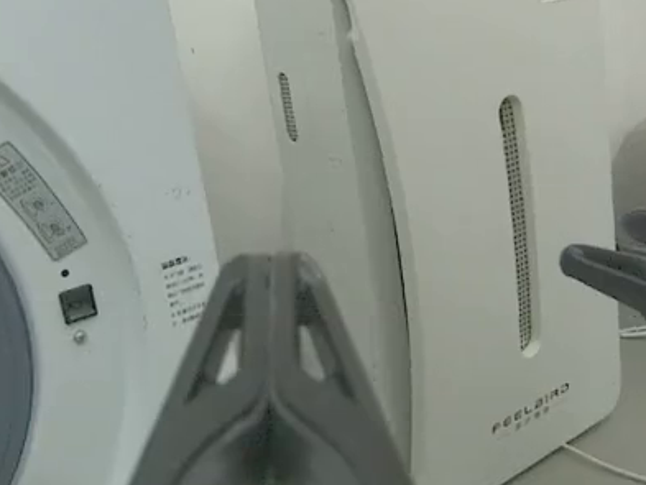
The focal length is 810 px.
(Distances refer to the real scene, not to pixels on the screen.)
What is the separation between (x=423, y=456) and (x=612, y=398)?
0.355 meters

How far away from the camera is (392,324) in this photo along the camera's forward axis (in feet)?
3.019

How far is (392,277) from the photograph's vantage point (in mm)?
901

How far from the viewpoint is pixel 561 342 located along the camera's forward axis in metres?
1.040

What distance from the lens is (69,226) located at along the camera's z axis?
0.497 meters

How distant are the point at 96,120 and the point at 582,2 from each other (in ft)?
2.214

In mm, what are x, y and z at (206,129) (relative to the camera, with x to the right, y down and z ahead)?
(-163, -155, 1092)

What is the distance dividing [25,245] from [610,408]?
0.908 m

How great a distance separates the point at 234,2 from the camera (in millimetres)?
1082

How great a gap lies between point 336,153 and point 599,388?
526 mm

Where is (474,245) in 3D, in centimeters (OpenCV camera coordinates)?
(16.7, 0.4, 91.0)

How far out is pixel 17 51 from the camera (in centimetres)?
44.6

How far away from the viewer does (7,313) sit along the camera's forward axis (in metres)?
0.483

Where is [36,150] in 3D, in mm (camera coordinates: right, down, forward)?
(-175, -56, 478)

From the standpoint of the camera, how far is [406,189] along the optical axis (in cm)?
84.2

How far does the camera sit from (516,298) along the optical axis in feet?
3.174
